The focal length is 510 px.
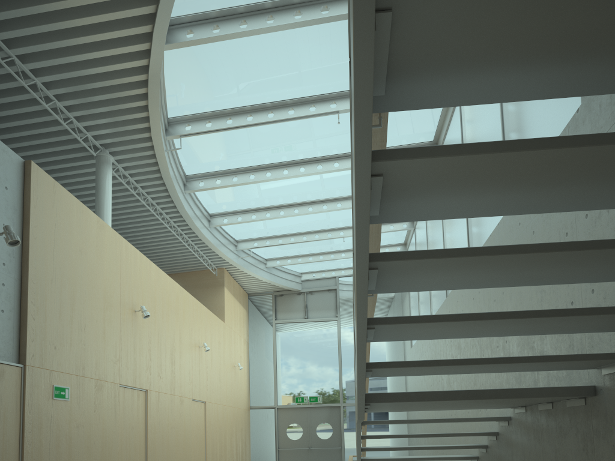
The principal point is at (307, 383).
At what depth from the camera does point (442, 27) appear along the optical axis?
4.14 feet

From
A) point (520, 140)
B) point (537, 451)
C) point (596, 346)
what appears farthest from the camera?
point (537, 451)

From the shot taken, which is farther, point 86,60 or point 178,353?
point 178,353

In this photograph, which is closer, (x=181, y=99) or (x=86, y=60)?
(x=86, y=60)

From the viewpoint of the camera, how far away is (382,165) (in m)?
1.61

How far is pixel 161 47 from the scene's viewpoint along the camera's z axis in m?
5.23

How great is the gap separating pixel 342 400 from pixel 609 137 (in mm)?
13799

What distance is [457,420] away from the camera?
5.21m

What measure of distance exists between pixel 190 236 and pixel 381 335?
8845 millimetres

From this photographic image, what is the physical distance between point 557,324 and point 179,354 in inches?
299

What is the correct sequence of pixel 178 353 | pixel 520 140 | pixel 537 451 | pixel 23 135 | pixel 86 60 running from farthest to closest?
1. pixel 178 353
2. pixel 23 135
3. pixel 86 60
4. pixel 537 451
5. pixel 520 140

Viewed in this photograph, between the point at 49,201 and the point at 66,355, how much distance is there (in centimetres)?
163

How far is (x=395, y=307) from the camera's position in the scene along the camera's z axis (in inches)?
607

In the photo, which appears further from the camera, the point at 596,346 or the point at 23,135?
the point at 23,135

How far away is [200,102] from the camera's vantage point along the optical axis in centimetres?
701

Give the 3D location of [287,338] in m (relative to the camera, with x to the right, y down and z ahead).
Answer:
(-0.62, -1.38, 15.64)

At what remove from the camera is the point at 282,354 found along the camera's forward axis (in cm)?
1560

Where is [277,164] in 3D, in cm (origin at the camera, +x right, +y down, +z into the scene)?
(-53, -382, 889)

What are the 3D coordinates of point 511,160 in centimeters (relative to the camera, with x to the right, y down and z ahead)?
(64, -70, 160)

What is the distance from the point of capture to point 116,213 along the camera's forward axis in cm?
910

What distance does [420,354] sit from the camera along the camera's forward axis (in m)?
11.8

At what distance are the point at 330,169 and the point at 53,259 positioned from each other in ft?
17.2

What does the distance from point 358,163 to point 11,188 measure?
4.66 m
